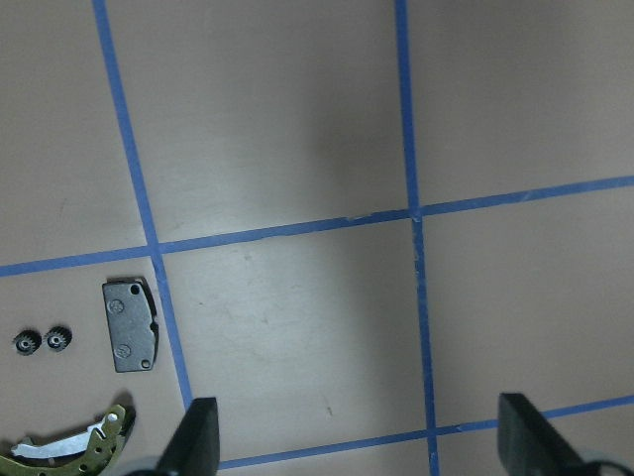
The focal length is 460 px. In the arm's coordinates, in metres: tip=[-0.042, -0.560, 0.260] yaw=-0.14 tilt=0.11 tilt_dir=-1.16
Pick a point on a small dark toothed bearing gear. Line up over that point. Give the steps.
Small dark toothed bearing gear: at (57, 337)
Where the gripper would land: (317, 242)
Offset right in the picture: about -0.243 m
Offset up in the picture: about -0.081 m
Picture right, in the arm's axes = (cos(yaw), sin(yaw)) = (cos(-0.14), sin(-0.14)) = (0.990, -0.140)
Picture up, in the arm's axes = (-sin(yaw), cos(yaw)) = (0.140, 0.990)
Move = offset right * picture right + offset up * picture up = -0.243 * (0.990, -0.140) + (-0.081) * (0.140, 0.990) = (-0.252, -0.046) m
Target = tip + move = (-0.042, -0.560) + (-0.252, -0.046) = (-0.294, -0.606) m
Distance to move = sqrt((-0.252)^2 + (-0.046)^2) = 0.256 m
Lined up before moving (within 0.02 m)? 0.256 >= 0.02, so no
